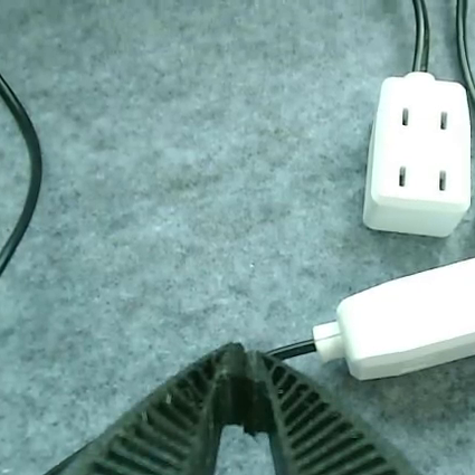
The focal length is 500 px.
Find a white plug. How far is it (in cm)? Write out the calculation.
Location: (419, 150)
Edges: (414, 233), (428, 74)
Apparent span = √((428 - 414)² + (233 - 74)²) = 160 px
Actual span ≈ 5.4 cm
Depth = focal length × actual span / apparent span = 500 × 5.4 / 160 = 16.9 cm
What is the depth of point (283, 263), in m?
0.16
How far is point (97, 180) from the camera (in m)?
0.18
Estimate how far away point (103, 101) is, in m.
0.19
